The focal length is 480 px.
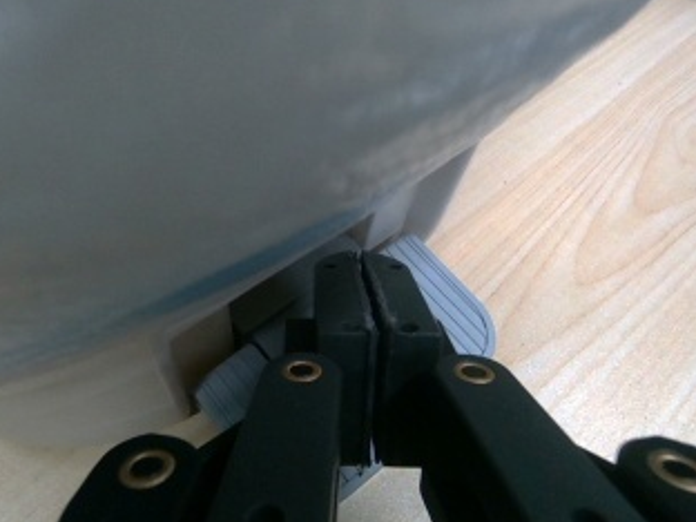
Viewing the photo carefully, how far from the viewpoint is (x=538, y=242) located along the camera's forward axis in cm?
15.6

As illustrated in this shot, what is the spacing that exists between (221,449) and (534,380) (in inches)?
3.71

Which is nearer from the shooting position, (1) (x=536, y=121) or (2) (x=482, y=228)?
(2) (x=482, y=228)

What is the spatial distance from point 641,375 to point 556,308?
0.086ft

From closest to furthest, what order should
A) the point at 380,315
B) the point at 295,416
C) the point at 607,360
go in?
the point at 295,416
the point at 380,315
the point at 607,360

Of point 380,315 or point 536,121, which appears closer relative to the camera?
point 380,315

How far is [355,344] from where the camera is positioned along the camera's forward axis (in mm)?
77

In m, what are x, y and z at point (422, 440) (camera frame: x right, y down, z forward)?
(0.012, 0.028, 0.077)

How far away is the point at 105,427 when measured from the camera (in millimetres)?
89

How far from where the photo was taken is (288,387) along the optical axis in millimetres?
65

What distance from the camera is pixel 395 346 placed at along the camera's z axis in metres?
0.07

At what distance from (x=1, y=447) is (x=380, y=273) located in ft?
0.32

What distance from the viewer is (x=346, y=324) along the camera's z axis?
0.257ft

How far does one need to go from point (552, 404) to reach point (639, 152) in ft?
0.37

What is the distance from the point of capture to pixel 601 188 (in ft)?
0.56

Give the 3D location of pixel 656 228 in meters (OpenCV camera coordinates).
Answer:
(0.099, -0.010, 0.163)

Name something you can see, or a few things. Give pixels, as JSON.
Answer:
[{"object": "grey ribbed pedal", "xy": [445, 306]}, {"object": "bin", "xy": [177, 139]}]

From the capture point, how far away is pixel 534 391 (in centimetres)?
12.6
